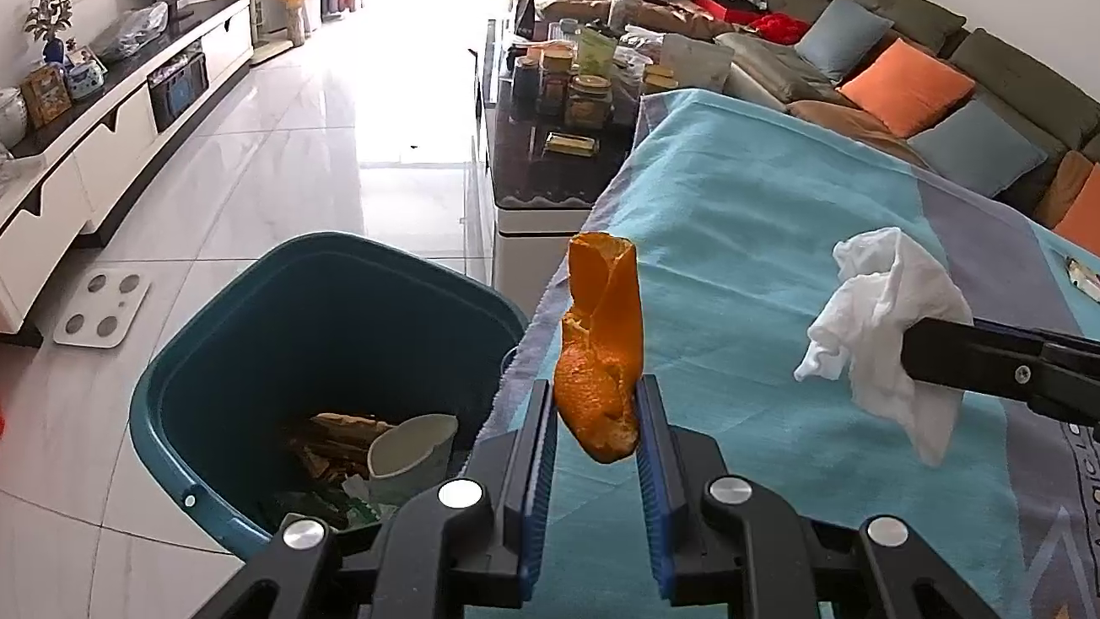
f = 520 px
In this image, the depth of the orange peel is roughly 12 cm.
The distance of the dark green sofa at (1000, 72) from the tabletop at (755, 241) is about 204 cm.
The estimated length of the orange peel is 5 cm.
In reality, the orange peel is 2 cm wide.
Ranking the dark green sofa and the tabletop by depth, the farther comes out as the dark green sofa.
